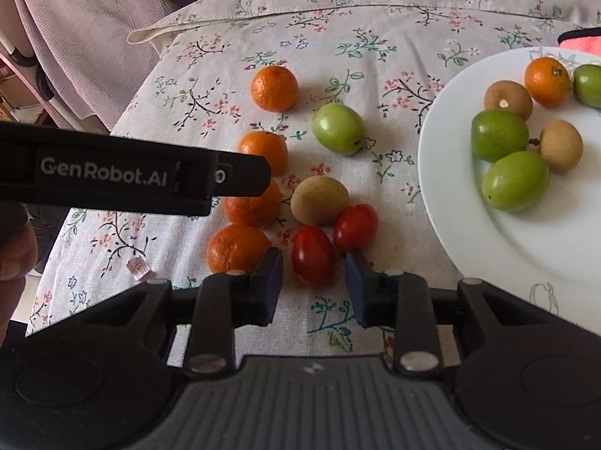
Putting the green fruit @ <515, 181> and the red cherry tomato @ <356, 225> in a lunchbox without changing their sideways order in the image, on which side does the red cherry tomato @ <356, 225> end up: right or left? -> Left
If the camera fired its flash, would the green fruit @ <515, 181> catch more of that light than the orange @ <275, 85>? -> Yes
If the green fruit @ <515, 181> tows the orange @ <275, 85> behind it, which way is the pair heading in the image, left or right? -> Right
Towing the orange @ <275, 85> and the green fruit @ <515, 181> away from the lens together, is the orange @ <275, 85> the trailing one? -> No
